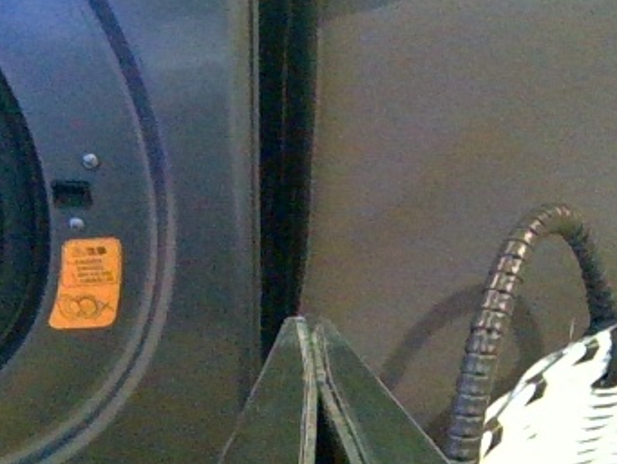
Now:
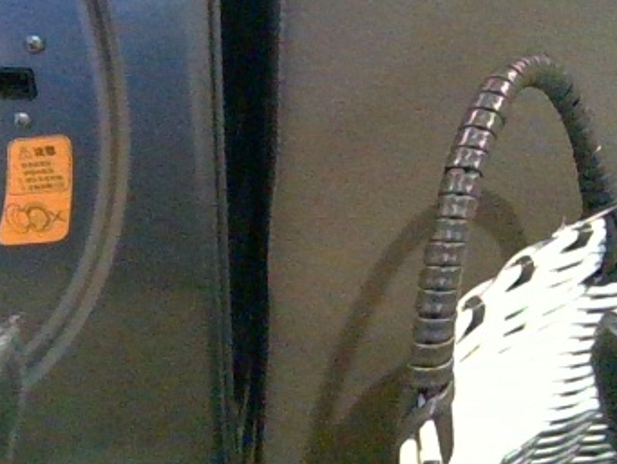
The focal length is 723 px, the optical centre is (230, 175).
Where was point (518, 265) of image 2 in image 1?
[532, 383]
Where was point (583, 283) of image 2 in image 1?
[591, 386]
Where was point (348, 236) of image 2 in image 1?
[372, 321]
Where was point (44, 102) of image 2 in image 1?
[98, 209]
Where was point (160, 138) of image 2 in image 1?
[203, 242]
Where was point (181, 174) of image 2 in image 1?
[222, 273]
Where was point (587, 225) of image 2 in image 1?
[594, 341]
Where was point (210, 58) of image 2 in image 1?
[251, 174]
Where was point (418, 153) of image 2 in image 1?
[439, 252]
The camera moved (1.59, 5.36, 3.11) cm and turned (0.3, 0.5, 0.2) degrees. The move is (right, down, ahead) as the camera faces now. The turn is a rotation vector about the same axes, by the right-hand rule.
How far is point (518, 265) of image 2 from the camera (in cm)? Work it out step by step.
Same point in image 1: (532, 383)
Lens distortion: small
Corrected for the turn = (532, 383) rotated by (-0.3, -0.5, -0.2) degrees = (526, 385)
Parallax in y = 385 − 265 = 120 px
Pixels from centre = 385 − 175 = 210 px
Depth = (focal length × move down − pixels from centre × move ahead) ÷ parallax = (723 × 5.36 − 210 × 3.11) ÷ 120 = (3875.28 − 653.1) ÷ 120 = 3222.18 ÷ 120 = 26.9 cm
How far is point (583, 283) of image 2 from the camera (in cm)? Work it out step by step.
Same point in image 1: (591, 386)
Lens distortion: small
Corrected for the turn = (591, 386) rotated by (-0.3, -0.5, -0.2) degrees = (584, 388)
Parallax in y = 388 − 283 = 105 px
Pixels from centre = 388 − 175 = 213 px
Depth = (focal length × move down − pixels from centre × move ahead) ÷ parallax = (723 × 5.36 − 213 × 3.11) ÷ 105 = (3875.28 − 662.43) ÷ 105 = 3212.85 ÷ 105 = 30.6 cm
